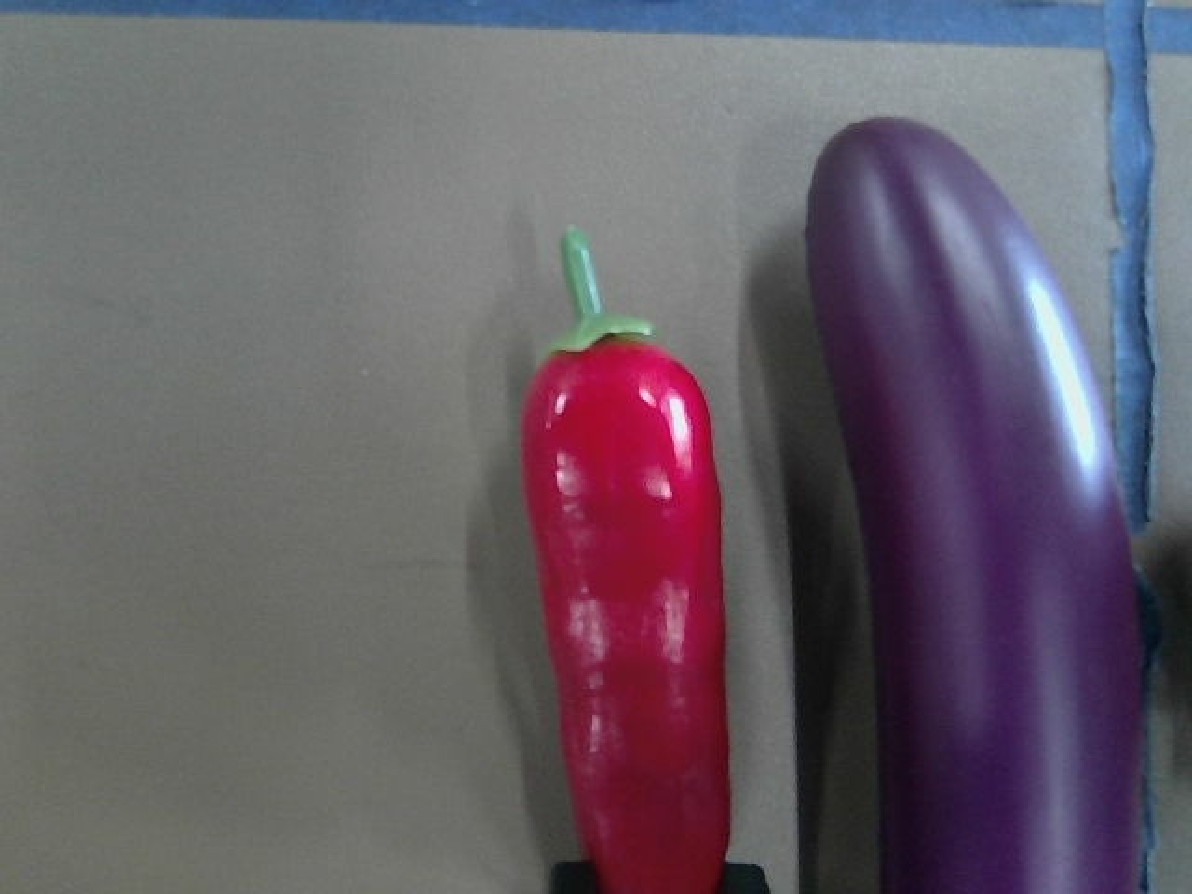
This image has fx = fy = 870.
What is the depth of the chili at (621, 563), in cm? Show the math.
Real size ≈ 3.2 cm
Edges: (538, 570), (722, 556)
Size in pixels = √((722 − 538)² + (570 − 556)²) = 185 px
Distance = focal length × real size / size in pixels = 870 × 3.2 / 185 = 15.0 cm
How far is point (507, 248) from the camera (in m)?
0.17
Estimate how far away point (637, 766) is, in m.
0.14
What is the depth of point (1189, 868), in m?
0.17
